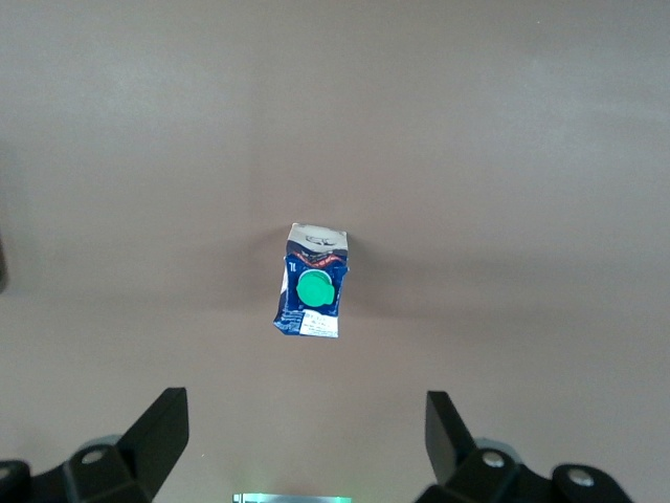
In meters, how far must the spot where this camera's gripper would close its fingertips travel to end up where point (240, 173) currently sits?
0.43

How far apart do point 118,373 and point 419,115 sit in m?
0.57

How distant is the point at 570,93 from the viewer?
0.52 meters

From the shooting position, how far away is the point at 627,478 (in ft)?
2.19

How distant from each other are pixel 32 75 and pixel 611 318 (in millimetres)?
858

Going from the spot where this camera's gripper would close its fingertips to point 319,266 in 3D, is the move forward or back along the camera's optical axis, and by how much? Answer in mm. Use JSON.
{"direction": "forward", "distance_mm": 226}

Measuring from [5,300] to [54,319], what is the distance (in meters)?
0.07

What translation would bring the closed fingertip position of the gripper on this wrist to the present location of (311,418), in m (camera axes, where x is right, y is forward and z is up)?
(-0.030, 0.465, -0.198)

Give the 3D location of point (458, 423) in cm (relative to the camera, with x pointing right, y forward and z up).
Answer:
(3.6, 12.0, -5.1)

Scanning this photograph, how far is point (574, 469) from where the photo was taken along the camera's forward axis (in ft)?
0.32

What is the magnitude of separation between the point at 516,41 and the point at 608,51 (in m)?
0.12

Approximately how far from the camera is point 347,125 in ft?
1.73

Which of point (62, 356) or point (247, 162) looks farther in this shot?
point (62, 356)

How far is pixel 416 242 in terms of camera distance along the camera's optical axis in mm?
565

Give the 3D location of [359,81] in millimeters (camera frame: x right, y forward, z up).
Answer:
(28, 514, 219)

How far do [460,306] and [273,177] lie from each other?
32.1 centimetres

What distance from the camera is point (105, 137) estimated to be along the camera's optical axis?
20.62 inches

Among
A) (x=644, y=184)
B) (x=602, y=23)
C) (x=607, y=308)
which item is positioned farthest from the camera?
(x=607, y=308)

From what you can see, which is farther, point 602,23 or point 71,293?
point 71,293

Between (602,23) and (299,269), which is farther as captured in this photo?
(602,23)

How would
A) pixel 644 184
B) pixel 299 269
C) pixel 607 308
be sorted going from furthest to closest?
pixel 607 308 > pixel 644 184 > pixel 299 269

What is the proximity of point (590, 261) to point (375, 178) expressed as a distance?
33.4 cm

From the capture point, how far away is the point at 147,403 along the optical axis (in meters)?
0.62

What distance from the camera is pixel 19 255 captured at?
55.8 centimetres

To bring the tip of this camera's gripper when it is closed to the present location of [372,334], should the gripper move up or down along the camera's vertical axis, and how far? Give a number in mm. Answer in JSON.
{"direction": "down", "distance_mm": 60}

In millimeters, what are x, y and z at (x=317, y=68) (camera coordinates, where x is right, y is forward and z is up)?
(-25, 509, 233)

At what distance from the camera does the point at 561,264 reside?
57.7 centimetres
